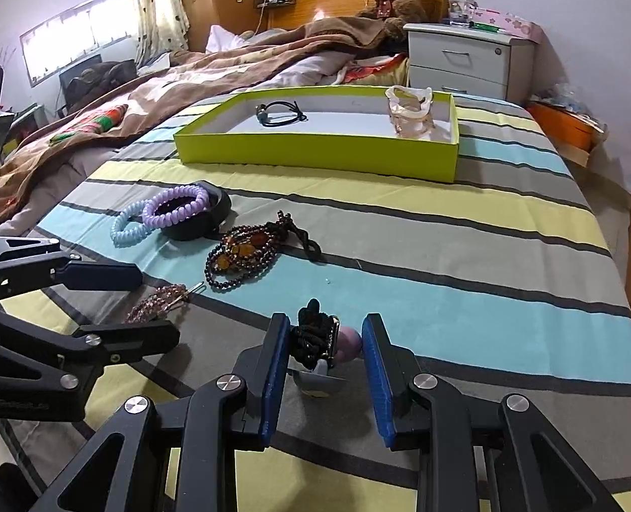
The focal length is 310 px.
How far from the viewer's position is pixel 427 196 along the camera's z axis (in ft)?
0.69

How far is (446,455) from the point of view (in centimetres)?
4.9

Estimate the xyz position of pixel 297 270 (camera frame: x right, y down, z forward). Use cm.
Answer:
(-1.0, 0.8, 17.6)

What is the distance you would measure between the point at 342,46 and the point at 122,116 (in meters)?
0.79

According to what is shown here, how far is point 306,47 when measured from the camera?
863 millimetres

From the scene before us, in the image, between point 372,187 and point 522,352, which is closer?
point 522,352

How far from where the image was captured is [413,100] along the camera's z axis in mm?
279

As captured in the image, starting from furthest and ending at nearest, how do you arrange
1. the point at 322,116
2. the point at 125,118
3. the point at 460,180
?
the point at 125,118 → the point at 322,116 → the point at 460,180

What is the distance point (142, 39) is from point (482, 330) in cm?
300.5

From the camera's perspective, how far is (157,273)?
0.19m

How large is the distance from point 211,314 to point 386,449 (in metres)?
0.11

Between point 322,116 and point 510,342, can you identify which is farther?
point 322,116

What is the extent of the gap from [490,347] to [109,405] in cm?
19.1

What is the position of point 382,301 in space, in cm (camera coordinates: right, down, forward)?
(3.4, 2.3, 15.3)

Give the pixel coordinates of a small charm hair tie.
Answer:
[320, 343]

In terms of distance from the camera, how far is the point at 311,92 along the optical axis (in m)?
0.35

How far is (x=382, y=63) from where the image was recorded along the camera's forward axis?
97.8 centimetres

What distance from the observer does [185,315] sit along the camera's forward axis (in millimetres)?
161
